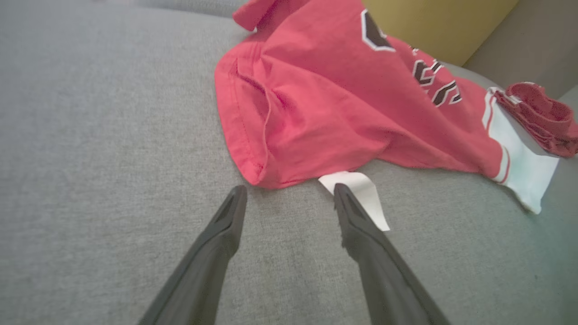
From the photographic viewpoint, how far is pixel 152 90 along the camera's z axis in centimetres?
17.3

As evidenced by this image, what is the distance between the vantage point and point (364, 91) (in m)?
0.193

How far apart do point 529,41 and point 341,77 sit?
73.0cm

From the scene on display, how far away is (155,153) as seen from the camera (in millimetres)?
143

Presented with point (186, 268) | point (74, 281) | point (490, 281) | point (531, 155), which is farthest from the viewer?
point (531, 155)

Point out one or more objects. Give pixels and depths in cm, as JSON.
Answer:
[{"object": "garment", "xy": [338, 104], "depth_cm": 17.6}]

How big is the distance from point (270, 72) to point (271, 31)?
8.7 centimetres

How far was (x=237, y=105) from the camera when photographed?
16.6 centimetres

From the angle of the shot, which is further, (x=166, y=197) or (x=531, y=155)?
(x=531, y=155)

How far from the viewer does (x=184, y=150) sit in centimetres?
14.9

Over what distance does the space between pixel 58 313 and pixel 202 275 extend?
8.9 centimetres

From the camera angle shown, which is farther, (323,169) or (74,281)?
(323,169)

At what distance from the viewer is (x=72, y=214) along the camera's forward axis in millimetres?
112

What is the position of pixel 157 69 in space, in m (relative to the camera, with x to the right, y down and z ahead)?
(-0.115, -0.090, 0.189)

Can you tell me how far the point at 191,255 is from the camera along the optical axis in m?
0.069

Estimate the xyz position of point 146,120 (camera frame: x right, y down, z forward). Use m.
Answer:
(-0.101, -0.037, 0.155)

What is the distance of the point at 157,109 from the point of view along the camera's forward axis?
16.3cm

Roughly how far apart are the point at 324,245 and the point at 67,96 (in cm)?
20.8
